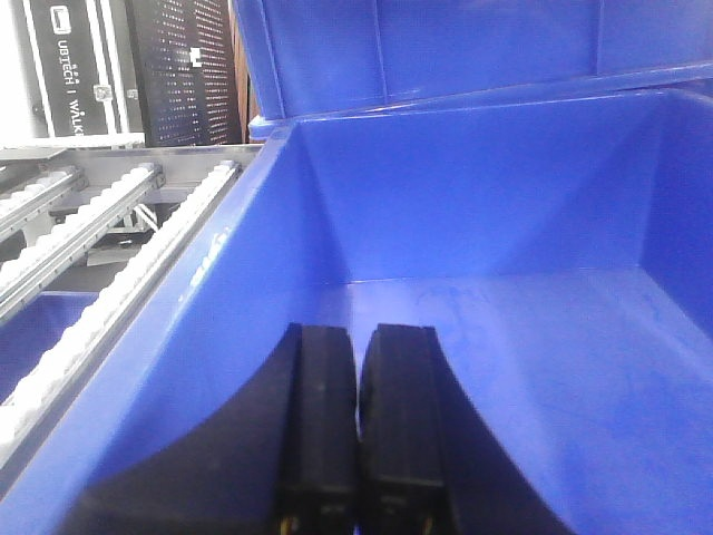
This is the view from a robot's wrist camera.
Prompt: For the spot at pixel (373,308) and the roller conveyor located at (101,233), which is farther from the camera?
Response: the roller conveyor located at (101,233)

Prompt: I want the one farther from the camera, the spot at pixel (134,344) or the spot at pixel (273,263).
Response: the spot at pixel (273,263)

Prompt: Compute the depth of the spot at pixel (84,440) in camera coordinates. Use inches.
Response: about 6 inches

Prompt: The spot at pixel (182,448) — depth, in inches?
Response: about 3 inches

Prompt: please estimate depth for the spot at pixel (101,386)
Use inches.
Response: about 6 inches

